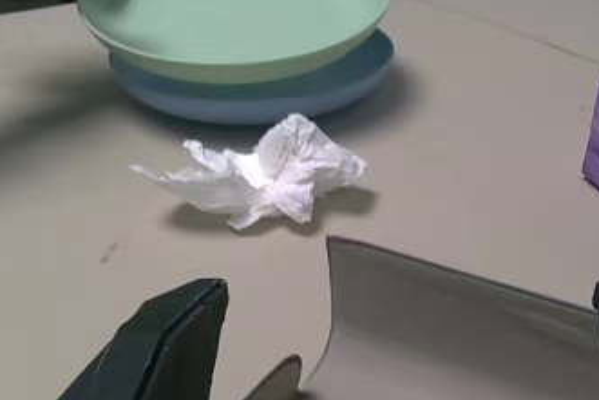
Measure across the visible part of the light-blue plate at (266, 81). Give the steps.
Actual span ≈ 15.6 cm
Edges: (130, 94), (388, 71)
Apparent span = √((388 − 130)² + (94 − 71)²) = 259 px
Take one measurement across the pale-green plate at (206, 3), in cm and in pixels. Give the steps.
Actual span ≈ 18.7 cm
Edges: (78, 3), (386, 3)
Apparent span = 386 − 78 = 308 px
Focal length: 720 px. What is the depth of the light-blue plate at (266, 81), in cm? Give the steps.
Distance from the camera = focal length × actual span ÷ apparent span = 720 × 15.6 ÷ 259 = 43.4 cm
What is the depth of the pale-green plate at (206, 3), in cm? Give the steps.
Distance from the camera = focal length × actual span ÷ apparent span = 720 × 18.7 ÷ 308 = 43.7 cm
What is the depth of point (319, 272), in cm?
30.6
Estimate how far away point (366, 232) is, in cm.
33.2
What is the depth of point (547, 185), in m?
0.375
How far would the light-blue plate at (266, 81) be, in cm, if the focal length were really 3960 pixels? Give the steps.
Distance from the camera = focal length × actual span ÷ apparent span = 3960 × 15.6 ÷ 259 = 238.5 cm
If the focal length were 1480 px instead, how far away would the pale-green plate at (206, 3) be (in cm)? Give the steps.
Distance from the camera = focal length × actual span ÷ apparent span = 1480 × 18.7 ÷ 308 = 89.9 cm
